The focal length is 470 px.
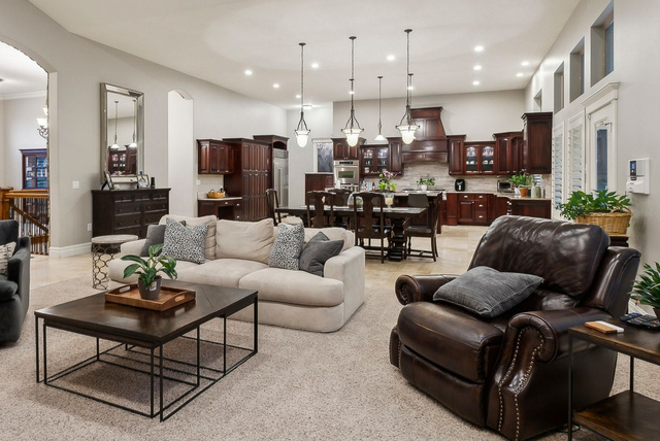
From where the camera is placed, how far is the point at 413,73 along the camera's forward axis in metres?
9.52

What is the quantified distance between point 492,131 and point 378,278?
748 cm

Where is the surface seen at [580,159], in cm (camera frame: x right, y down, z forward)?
(294, -75, 580)

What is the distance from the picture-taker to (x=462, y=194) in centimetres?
1161

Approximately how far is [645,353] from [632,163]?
108 inches

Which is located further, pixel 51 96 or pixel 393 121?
pixel 393 121

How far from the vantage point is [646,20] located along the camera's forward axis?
379cm

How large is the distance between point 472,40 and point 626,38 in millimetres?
3419

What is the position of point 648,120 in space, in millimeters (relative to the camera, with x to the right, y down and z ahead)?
(2403, -779, 3745)

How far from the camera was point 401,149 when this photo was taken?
39.5 ft

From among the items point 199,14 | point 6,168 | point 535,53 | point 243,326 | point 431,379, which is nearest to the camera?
point 431,379

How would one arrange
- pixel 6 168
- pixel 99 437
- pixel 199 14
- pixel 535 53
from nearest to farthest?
pixel 99 437, pixel 199 14, pixel 535 53, pixel 6 168

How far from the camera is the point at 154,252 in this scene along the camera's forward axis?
2.74 meters

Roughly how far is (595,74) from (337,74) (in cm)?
518

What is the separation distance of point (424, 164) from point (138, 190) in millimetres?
7397

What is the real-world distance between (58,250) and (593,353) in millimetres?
6735

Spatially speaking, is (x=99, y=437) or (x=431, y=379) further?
(x=431, y=379)

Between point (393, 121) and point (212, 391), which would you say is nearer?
point (212, 391)

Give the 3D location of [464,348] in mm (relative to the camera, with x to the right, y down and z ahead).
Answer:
(631, 608, 2336)

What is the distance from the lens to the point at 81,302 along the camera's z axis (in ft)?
9.22

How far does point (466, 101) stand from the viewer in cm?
1182

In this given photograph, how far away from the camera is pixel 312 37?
713cm

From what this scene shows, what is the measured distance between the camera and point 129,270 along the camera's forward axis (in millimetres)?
2492
